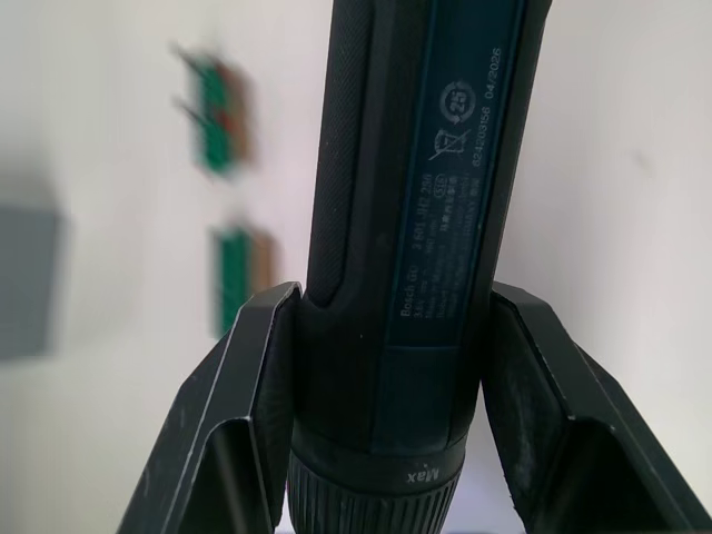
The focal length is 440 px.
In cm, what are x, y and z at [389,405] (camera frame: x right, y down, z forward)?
(0.6, 2.4, 7.5)

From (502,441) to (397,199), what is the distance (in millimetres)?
47

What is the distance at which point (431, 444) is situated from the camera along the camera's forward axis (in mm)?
79

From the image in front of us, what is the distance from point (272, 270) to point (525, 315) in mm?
133

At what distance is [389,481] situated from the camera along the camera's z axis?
7.9 centimetres

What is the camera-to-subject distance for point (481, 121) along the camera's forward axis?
6.5cm

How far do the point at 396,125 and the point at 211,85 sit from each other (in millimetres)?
157

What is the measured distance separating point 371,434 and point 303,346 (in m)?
0.020

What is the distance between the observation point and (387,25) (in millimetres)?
63

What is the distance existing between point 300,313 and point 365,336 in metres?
0.015

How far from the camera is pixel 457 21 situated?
6.2cm

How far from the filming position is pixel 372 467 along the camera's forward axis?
0.078 metres

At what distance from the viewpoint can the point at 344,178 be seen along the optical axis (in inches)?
2.77

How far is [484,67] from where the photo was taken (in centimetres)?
6.4

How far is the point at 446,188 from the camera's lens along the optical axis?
0.066m

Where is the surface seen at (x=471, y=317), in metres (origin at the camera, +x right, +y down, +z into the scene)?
(0.020, 0.009, 0.075)

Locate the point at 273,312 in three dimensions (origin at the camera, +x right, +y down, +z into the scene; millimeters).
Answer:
(-14, 8, 76)
